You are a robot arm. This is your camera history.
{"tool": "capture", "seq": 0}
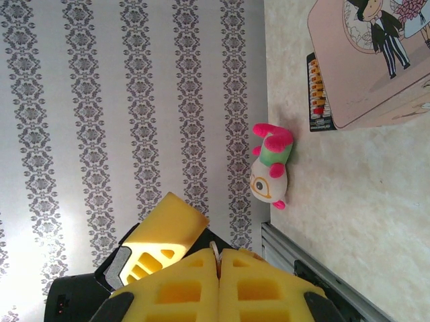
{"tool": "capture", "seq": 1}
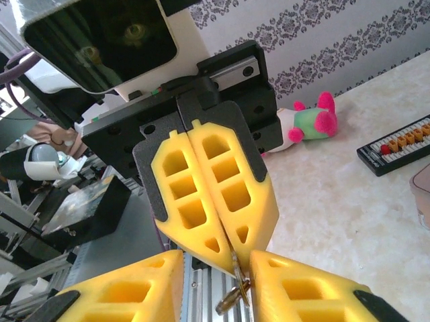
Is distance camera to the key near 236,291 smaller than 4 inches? Yes.
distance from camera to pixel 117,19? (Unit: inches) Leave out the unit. 3.4
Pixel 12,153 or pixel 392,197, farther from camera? pixel 12,153
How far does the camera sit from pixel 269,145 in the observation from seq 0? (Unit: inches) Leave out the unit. 22.3
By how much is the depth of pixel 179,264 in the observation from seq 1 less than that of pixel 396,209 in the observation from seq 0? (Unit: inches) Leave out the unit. 10.6
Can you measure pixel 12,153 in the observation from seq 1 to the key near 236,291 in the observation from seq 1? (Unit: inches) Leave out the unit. 41.5
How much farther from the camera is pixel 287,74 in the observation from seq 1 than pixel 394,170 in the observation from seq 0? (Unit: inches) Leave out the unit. 14.3
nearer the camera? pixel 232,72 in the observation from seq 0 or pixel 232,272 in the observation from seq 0 pixel 232,272 in the observation from seq 0
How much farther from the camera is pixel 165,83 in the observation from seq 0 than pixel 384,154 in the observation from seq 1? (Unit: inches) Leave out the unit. 10.6
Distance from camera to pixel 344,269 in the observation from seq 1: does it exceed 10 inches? Yes.
